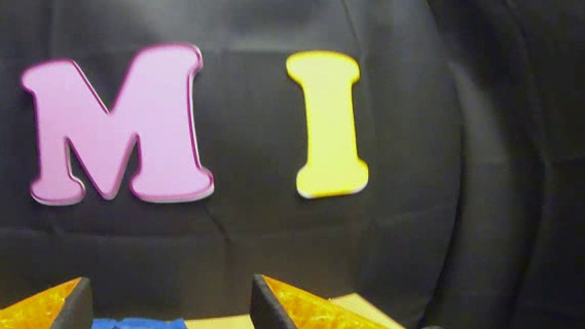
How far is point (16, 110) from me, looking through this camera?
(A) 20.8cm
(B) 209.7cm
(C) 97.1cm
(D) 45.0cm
(D) 45.0cm
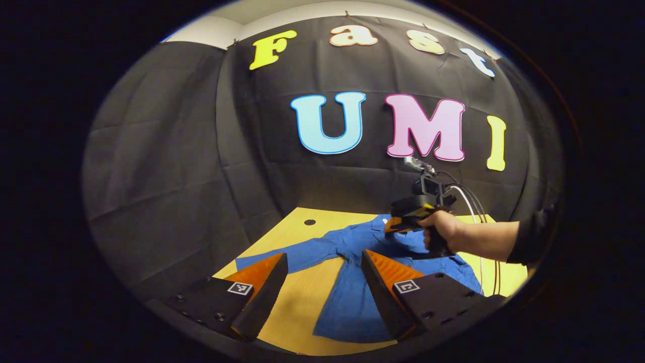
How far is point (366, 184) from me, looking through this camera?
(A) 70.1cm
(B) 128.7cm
(A) 70.1cm
